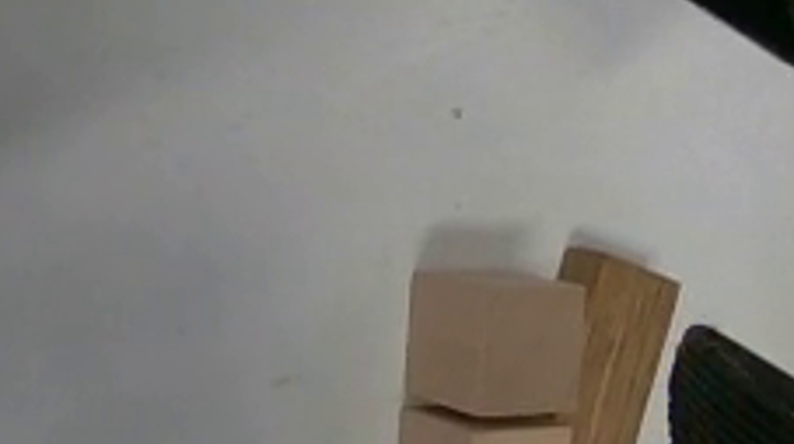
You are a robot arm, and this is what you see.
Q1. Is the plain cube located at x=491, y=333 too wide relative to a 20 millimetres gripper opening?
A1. Yes

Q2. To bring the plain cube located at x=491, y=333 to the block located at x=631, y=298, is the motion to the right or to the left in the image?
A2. Right

